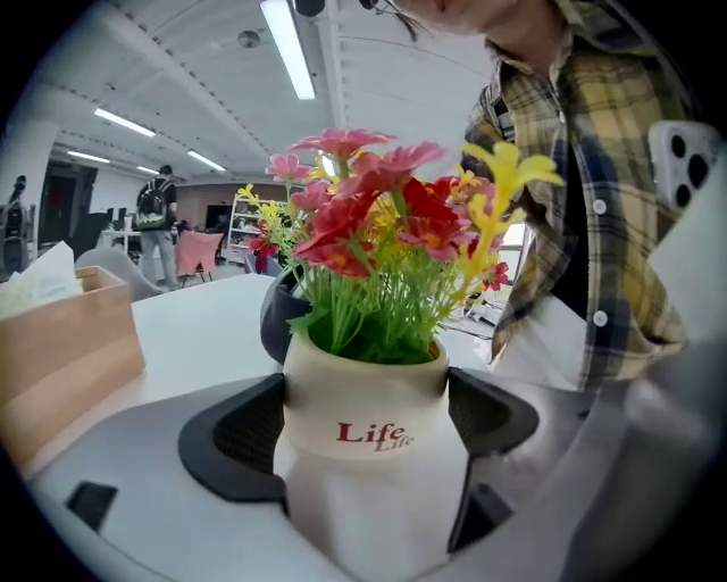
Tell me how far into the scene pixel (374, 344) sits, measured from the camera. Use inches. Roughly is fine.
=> 4
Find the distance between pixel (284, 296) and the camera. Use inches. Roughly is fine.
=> 5
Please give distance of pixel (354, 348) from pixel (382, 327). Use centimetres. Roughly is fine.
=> 2
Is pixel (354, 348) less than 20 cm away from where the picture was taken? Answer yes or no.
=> yes
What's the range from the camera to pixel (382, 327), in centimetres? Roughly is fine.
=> 11
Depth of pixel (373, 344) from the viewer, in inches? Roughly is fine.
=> 4
